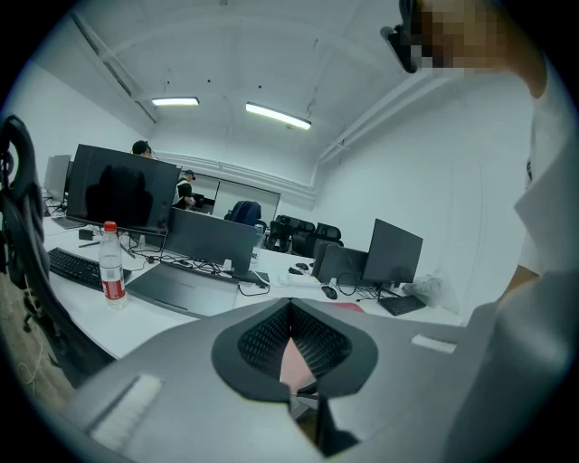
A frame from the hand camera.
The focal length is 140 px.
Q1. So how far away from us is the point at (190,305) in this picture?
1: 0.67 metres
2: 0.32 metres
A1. 2

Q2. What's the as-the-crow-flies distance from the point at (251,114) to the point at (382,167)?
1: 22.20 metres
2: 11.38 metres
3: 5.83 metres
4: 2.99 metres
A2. 4

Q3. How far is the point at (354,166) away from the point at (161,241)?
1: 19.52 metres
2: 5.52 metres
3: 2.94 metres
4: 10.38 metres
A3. 3

